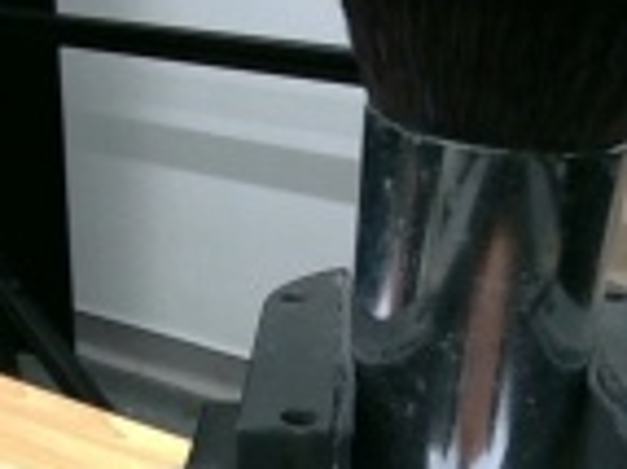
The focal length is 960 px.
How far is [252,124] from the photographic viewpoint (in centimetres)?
161.8

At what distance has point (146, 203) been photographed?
5.891ft

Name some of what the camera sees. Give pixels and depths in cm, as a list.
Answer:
- makeup brush (488, 339): 7.8 cm

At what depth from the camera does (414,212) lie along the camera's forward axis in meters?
0.076

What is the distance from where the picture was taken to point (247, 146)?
1635 mm

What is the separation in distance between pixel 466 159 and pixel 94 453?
1.657ft

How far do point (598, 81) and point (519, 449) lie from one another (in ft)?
0.112

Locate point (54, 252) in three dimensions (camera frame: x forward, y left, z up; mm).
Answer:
(1663, 441, -32)

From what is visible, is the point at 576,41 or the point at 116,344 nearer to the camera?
the point at 576,41

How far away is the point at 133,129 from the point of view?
69.31 inches

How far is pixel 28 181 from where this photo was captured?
5.307ft

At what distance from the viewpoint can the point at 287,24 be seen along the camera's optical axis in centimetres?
148.0

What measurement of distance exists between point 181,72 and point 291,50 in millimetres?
527

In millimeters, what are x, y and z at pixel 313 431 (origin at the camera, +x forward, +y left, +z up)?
(76, 0, -16)

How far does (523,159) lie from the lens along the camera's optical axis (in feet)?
0.234

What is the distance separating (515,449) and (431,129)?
0.030m

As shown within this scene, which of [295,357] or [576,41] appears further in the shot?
[295,357]
